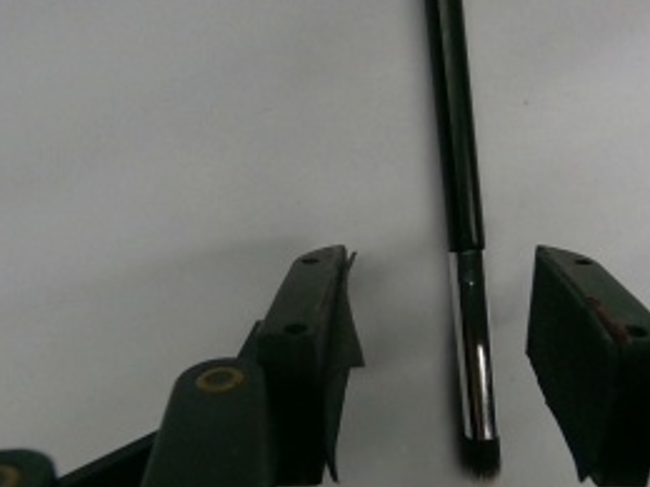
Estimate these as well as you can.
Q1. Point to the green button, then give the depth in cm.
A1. Green button not found

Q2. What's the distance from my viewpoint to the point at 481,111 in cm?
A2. 11.2

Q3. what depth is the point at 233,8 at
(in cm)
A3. 10.9

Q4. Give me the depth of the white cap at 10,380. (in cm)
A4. No white cap visible

